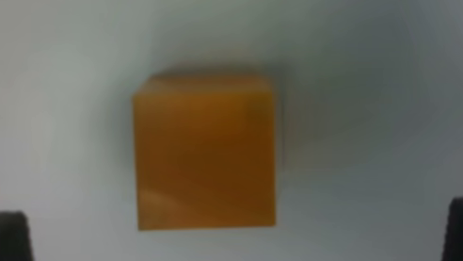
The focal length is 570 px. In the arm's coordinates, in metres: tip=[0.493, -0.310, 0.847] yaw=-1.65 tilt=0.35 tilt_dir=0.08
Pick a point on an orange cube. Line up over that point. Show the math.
Orange cube: at (204, 128)
Where the gripper would land: (226, 182)
Error right in the picture ≈ -0.006 m
Error up in the picture ≈ 0.016 m
Picture right, in the arm's axes = (cos(yaw), sin(yaw)) = (cos(-1.65), sin(-1.65)) = (-0.079, -0.997)
Picture up, in the arm's axes = (-sin(yaw), cos(yaw)) = (0.997, -0.079)
Move = error right × picture right + error up × picture up = -0.006 × (-0.079, -0.997) + 0.016 × (0.997, -0.079) = (0.016, 0.005) m
New position = tip + move = (0.493, -0.310) + (0.016, 0.005) = (0.509, -0.305) m
Length of the move = √(0.016² + 0.005²) = 0.017 m
Lined up before the move (within 0.02 m)? 0.017 < 0.02, so yes
